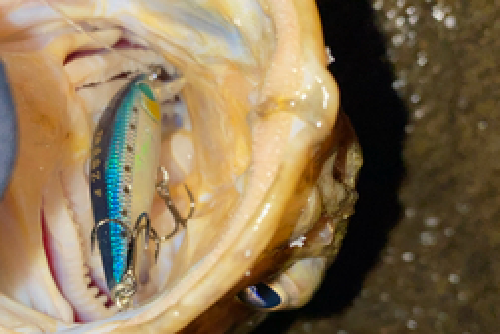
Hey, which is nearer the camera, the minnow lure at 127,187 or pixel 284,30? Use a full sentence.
Of the minnow lure at 127,187 and pixel 284,30, nearest the camera position is pixel 284,30.
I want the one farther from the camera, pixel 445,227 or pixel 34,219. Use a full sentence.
When pixel 445,227 and pixel 34,219 are compared by camera distance, the farther is pixel 445,227.
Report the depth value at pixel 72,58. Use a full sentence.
From the viewpoint of this photo, pixel 72,58 is 18.1 cm away.
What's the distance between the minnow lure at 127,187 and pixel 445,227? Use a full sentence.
The distance separating the minnow lure at 127,187 and pixel 445,227 is roughly 8.9 cm.
